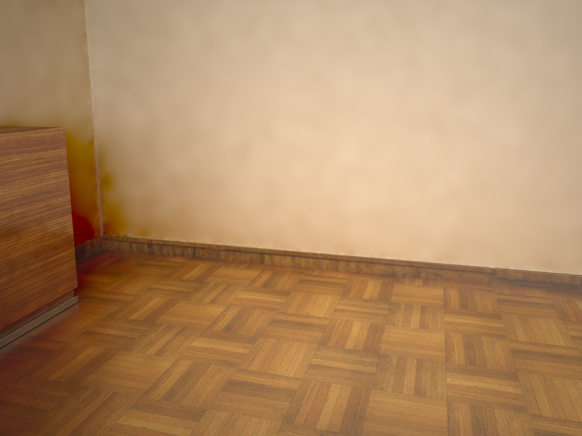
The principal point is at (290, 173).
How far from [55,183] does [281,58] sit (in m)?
1.37

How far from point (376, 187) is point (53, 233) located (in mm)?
1689

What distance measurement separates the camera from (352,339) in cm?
217

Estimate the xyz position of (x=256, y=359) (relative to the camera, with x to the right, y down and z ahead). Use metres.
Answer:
(-0.14, 0.75, 2.01)

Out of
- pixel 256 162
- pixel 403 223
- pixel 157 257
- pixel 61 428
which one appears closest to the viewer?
pixel 61 428

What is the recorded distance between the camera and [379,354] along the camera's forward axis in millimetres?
2045

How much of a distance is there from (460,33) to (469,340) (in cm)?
151

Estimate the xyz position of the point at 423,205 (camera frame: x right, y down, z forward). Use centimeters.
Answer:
(74, 18, 279)

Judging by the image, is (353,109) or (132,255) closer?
(353,109)

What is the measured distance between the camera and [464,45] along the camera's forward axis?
2604 millimetres

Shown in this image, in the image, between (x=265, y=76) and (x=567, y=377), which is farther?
(x=265, y=76)

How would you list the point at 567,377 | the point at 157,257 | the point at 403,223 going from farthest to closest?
the point at 157,257 → the point at 403,223 → the point at 567,377

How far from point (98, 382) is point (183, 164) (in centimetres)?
154

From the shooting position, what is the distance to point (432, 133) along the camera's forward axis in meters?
2.72

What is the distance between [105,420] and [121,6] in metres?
2.39

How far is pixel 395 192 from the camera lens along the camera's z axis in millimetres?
2825

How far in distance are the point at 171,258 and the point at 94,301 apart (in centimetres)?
71

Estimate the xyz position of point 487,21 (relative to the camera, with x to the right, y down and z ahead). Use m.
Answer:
(1.00, -0.77, 2.56)

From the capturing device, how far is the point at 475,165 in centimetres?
268

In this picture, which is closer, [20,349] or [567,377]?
[567,377]

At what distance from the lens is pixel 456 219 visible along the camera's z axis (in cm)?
276

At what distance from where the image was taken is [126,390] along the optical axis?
181cm

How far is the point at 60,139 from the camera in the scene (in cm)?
239
